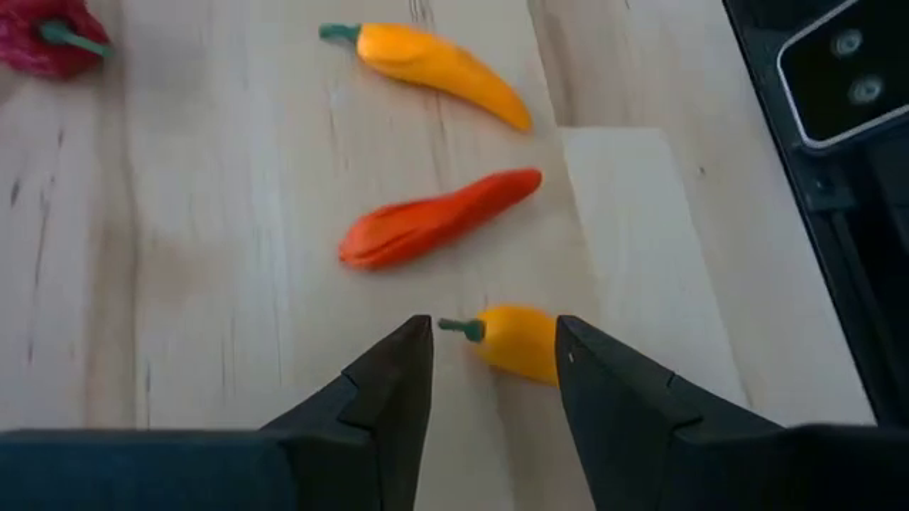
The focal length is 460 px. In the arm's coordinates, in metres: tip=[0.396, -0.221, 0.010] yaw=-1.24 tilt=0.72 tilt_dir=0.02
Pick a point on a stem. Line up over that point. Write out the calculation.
Stem: at (476, 331)
Spot straight below the gripper: (488, 344)
Error right in the image ≈ -0.003 m
Error up in the image ≈ 0.004 m
Image right, in the arm's axes = (cos(yaw), sin(yaw)) = (cos(-1.24), sin(-1.24)) = (0.325, -0.946)
Image up, in the arm's axes = (-sin(yaw), cos(yaw)) = (0.946, 0.325)
Move = error right × image right + error up × image up = -0.003 × (0.325, -0.946) + 0.004 × (0.946, 0.325) = (0.003, 0.004) m
New position = tip + move = (0.396, -0.221) + (0.003, 0.004) = (0.399, -0.217) m
Length of the move = √(0.003² + 0.004²) = 0.005 m
Lined up to begin with (within 0.02 m)? 0.005 < 0.02, so yes
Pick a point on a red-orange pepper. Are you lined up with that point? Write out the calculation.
Red-orange pepper: at (438, 219)
Spot straight below the gripper: (488, 344)
Error right in the image ≈ -0.015 m
Error up in the image ≈ 0.031 m
Image right, in the arm's axes = (cos(yaw), sin(yaw)) = (cos(-1.24), sin(-1.24)) = (0.325, -0.946)
Image up, in the arm's axes = (-sin(yaw), cos(yaw)) = (0.946, 0.325)
Move = error right × image right + error up × image up = -0.015 × (0.325, -0.946) + 0.031 × (0.946, 0.325) = (0.024, 0.024) m
New position = tip + move = (0.396, -0.221) + (0.024, 0.024) = (0.420, -0.197) m
Length of the move = √(0.024² + 0.024²) = 0.034 m
Lined up (within 0.02 m)? 0.034 ≥ 0.02, so no
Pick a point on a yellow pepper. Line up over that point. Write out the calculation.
Yellow pepper: at (514, 341)
Spot straight below the gripper: (488, 344)
Error right in the image ≈ 0.007 m
Error up in the image ≈ 0.001 m
Image right, in the arm's axes = (cos(yaw), sin(yaw)) = (cos(-1.24), sin(-1.24)) = (0.325, -0.946)
Image up, in the arm's axes = (-sin(yaw), cos(yaw)) = (0.946, 0.325)
Move = error right × image right + error up × image up = 0.007 × (0.325, -0.946) + 0.001 × (0.946, 0.325) = (0.003, -0.006) m
New position = tip + move = (0.396, -0.221) + (0.003, -0.006) = (0.399, -0.227) m
Length of the move = √(0.003² + (-0.006)²) = 0.007 m
Lined up to begin with (within 0.02 m)? 0.007 < 0.02, so yes
